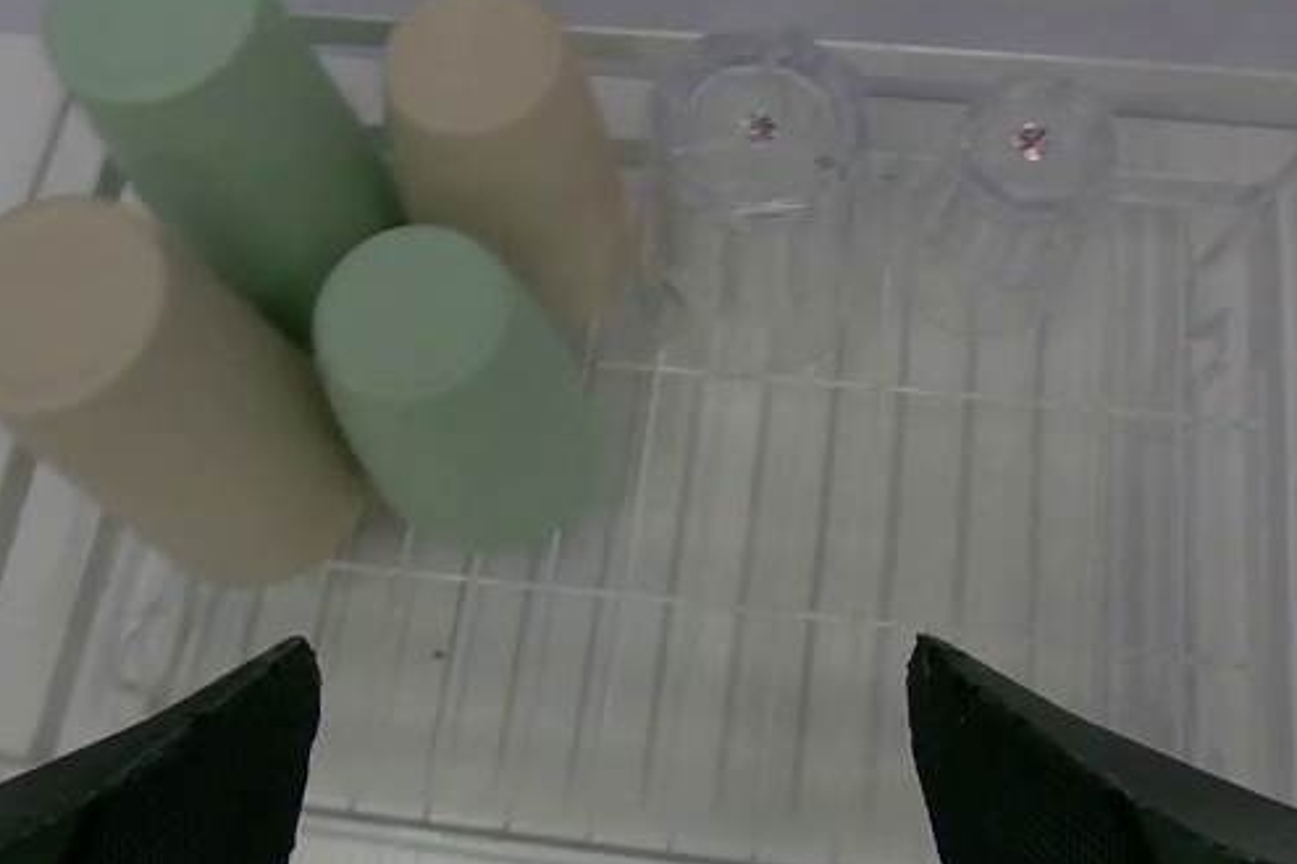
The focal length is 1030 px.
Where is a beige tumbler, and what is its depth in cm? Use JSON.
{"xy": [80, 326], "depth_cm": 24.7}
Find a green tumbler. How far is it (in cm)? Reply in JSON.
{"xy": [200, 85], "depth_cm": 26.7}
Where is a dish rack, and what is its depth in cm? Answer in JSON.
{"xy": [1130, 502], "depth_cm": 39.3}
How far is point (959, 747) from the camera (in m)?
0.13
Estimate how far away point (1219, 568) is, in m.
0.38
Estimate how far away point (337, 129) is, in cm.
30.9
